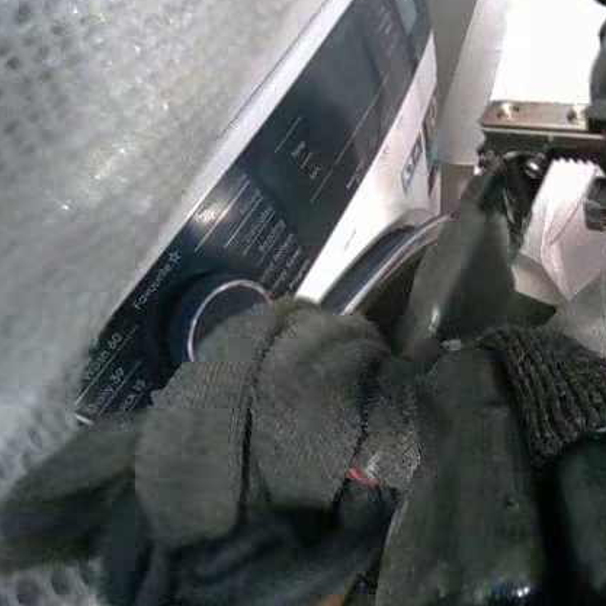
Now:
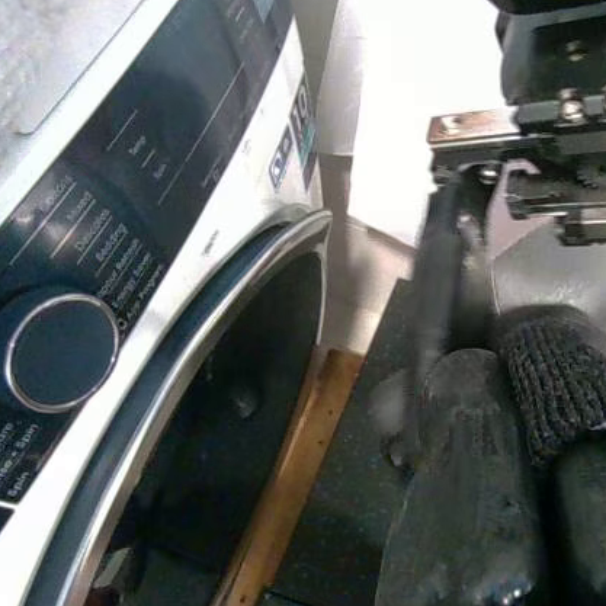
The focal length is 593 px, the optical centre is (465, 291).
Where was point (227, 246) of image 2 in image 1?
[362, 244]
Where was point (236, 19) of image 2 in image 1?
[385, 33]
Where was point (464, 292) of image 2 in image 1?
moved
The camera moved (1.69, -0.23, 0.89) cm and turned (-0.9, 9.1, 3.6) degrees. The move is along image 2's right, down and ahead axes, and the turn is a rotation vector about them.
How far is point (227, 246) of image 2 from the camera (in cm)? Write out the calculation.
In image 1: (362, 244)
Lens distortion: small
Corrected for the turn = (362, 244) rotated by (0.9, -9.1, -3.6) degrees = (258, 242)
Parallax in x = 258 - 227 = 31 px
Pixels from centre = 258 - 465 = -207 px
Depth = (focal length * move right - pixels from centre * move ahead) / parallax = (593 * 1.69 - (-207) * 0.89) / 31 = (1002.17 - (-184.23)) / 31 = 1186.4 / 31 = 38.3 cm
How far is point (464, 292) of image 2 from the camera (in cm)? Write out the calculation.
In image 1: it moved, so can't triangulate
Estimated depth ~ 13.2 cm
